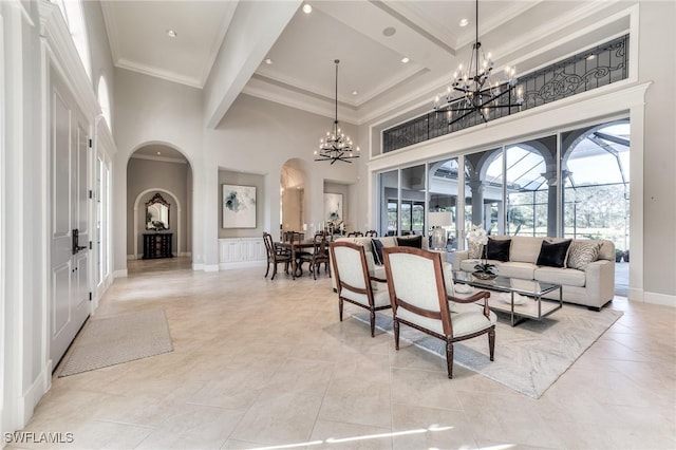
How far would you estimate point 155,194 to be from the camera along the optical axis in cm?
1008

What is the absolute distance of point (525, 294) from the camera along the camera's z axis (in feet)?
10.2

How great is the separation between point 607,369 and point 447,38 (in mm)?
5656

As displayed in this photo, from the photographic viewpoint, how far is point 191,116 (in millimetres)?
7078

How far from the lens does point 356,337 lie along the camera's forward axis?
9.88ft

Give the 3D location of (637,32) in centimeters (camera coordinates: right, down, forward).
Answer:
(440, -284, 432)

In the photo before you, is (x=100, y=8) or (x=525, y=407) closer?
(x=525, y=407)

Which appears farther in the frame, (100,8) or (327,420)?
(100,8)

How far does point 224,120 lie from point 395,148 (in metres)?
4.86

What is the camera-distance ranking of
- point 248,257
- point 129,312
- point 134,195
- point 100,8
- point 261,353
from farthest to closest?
point 134,195
point 248,257
point 100,8
point 129,312
point 261,353

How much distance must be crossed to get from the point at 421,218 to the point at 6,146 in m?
7.95

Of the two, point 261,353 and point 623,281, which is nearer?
point 261,353

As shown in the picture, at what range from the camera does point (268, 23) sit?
348 cm

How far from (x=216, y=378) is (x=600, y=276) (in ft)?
15.2

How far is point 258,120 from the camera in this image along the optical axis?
793 cm

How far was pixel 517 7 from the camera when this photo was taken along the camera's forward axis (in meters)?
4.84

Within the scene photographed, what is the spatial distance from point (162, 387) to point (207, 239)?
548cm

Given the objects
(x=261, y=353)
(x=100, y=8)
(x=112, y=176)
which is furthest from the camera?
(x=112, y=176)

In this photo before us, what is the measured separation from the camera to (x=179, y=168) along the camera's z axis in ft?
34.4

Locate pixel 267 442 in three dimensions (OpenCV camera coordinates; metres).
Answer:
(-0.38, 1.17, 1.58)

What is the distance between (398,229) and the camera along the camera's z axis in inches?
353

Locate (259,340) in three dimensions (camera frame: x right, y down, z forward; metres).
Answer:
(-0.79, 1.16, 2.95)

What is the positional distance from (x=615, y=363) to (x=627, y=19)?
17.0 feet
